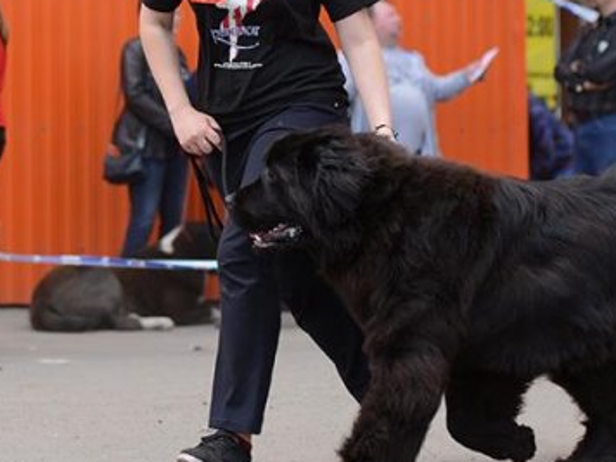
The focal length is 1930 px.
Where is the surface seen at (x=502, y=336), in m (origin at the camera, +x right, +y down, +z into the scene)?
(0.53, 0.29, 5.28)

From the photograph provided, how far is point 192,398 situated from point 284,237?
276cm

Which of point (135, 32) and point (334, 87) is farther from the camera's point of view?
point (135, 32)

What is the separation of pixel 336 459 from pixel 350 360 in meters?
0.59

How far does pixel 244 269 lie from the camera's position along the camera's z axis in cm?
546

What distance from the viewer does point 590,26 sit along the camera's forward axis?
11452mm

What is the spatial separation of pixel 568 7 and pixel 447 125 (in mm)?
1715

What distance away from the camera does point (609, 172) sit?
5.72 m

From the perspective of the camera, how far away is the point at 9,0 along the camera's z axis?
12309 mm

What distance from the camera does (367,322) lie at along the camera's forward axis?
519cm

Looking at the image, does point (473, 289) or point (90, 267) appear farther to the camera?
point (90, 267)

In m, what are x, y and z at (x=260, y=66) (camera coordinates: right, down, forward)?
(-0.14, -0.47, 5.48)

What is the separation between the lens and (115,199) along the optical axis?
41.4 ft

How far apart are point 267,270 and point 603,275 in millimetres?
941

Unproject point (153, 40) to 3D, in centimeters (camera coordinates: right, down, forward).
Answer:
(-45, -56, 565)

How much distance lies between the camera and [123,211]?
1264 cm

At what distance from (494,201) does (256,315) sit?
757 mm

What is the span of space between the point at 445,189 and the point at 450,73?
8.20 m

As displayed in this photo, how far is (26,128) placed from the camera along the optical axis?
12.4m

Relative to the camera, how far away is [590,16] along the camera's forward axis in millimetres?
14770

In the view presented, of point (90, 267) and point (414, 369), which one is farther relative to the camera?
point (90, 267)
